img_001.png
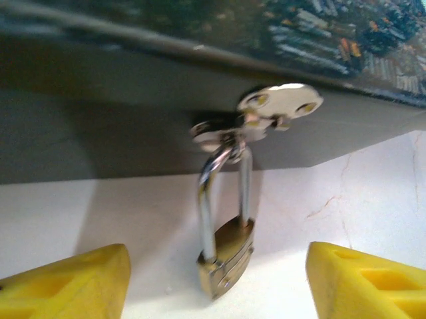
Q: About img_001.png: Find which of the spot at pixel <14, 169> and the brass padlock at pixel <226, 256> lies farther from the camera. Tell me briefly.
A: The brass padlock at pixel <226, 256> is more distant.
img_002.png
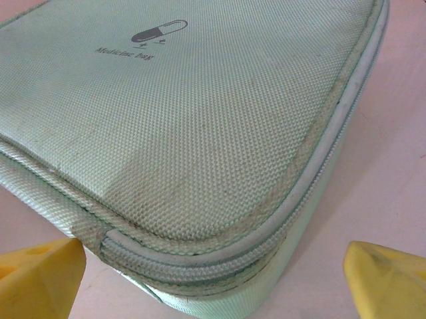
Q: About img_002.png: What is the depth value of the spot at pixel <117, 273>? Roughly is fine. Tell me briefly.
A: 16 centimeters from the camera.
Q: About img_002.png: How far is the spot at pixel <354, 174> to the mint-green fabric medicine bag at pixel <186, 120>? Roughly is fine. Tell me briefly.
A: About 14 centimeters.
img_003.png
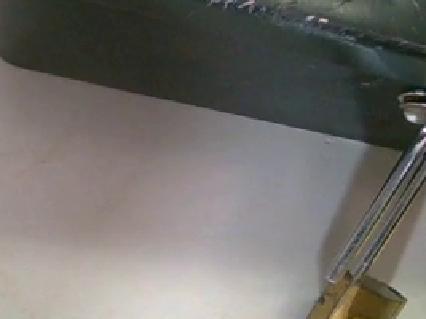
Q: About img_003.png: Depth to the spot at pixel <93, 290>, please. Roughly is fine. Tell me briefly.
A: Maybe 19 centimeters.
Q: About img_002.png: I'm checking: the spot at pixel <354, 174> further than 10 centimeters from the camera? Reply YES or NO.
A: YES.
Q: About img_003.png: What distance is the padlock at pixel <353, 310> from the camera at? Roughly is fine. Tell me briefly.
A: About 20 centimeters.
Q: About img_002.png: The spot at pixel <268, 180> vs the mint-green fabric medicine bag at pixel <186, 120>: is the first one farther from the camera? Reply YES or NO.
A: NO.
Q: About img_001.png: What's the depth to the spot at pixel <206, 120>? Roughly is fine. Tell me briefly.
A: Estimated at 7 centimeters.
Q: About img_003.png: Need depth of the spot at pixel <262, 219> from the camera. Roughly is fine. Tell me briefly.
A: Somewhere near 21 centimeters.
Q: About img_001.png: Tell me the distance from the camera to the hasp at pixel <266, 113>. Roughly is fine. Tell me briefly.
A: 6 centimeters.
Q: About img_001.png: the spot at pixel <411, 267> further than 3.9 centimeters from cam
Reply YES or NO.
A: YES.
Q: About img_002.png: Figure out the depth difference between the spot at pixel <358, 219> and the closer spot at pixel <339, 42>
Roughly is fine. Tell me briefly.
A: Approximately 4 centimeters.
